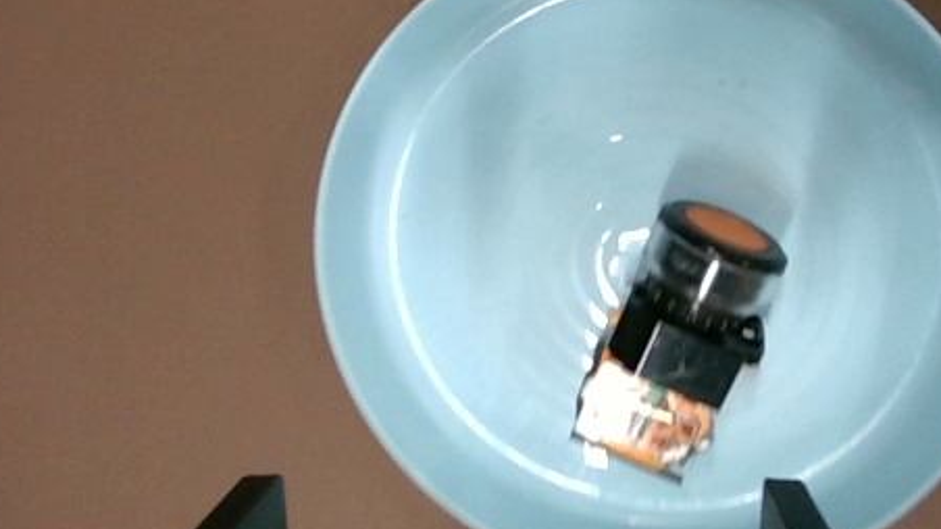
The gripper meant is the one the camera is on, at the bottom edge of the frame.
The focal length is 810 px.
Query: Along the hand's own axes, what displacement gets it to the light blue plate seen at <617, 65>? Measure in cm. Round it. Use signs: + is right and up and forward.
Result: (2, 10, 6)
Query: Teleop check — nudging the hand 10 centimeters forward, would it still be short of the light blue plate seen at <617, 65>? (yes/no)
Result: No.
